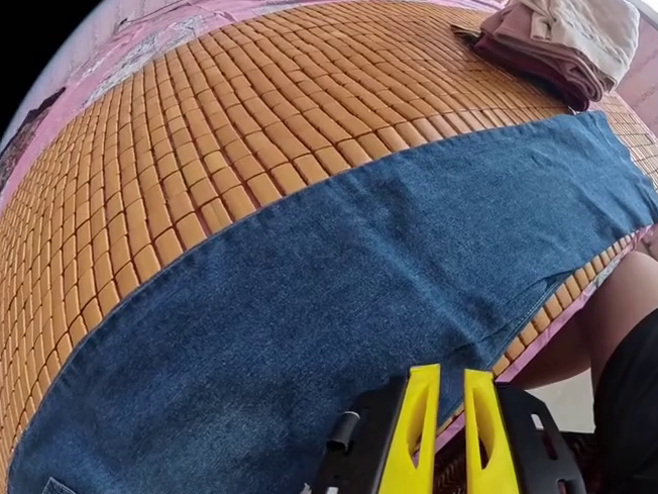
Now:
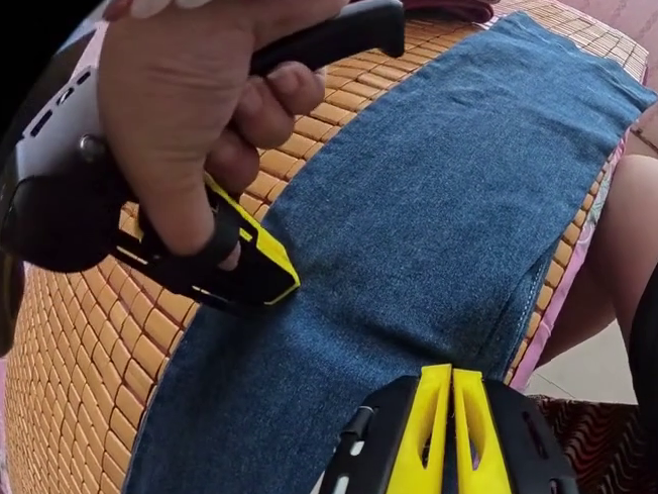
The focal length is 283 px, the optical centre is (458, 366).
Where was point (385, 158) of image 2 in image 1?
[478, 170]
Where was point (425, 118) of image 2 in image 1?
[510, 160]
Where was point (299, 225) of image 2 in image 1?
[404, 181]
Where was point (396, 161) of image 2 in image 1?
[483, 177]
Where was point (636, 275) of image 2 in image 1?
[613, 329]
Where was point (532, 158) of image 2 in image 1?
[569, 218]
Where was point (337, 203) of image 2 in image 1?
[436, 182]
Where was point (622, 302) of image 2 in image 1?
[598, 352]
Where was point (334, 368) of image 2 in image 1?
[399, 281]
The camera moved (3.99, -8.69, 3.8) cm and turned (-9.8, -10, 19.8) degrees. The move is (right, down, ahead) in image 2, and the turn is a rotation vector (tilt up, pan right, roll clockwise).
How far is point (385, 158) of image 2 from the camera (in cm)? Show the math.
Match in image 1: (478, 170)
Lens distortion: too large to triangulate
Depth ≈ 18.5 cm
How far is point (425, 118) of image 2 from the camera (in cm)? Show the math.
Match in image 1: (510, 160)
Lens distortion: too large to triangulate
Depth ≈ 19.4 cm
